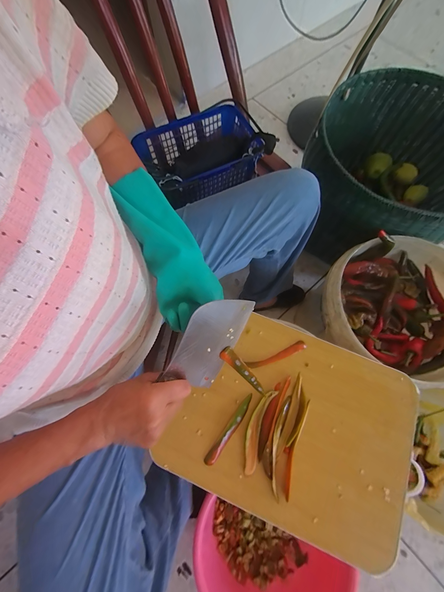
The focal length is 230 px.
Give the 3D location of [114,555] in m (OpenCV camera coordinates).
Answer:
(-0.137, 0.331, 0.291)

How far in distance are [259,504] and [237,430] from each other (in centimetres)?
10.3

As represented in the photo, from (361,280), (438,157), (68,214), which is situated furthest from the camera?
(438,157)

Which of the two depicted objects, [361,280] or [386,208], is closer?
[386,208]

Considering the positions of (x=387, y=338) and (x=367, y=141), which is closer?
(x=387, y=338)

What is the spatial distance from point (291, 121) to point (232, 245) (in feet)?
3.535

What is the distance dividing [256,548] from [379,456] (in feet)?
1.586

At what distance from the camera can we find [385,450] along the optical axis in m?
0.370

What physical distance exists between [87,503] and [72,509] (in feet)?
0.054

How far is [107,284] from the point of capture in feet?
0.709

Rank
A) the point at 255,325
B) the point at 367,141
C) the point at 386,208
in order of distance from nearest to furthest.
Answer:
the point at 255,325 < the point at 386,208 < the point at 367,141

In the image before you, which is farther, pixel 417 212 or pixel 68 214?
pixel 417 212

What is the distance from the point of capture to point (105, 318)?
0.783 feet

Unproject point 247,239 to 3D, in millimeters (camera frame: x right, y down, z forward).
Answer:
(48, -106, 430)

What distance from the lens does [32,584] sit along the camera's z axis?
0.261 m

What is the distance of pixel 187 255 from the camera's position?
11.29 inches

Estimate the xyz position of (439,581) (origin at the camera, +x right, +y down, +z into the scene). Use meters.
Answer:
(0.571, 0.750, 0.598)

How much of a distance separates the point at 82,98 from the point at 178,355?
0.953 ft

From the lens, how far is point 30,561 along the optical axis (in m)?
0.270

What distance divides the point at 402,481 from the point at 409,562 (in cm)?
55.0

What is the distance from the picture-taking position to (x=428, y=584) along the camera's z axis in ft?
1.969

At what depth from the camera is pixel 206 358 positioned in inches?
11.75

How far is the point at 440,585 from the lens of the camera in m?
0.596
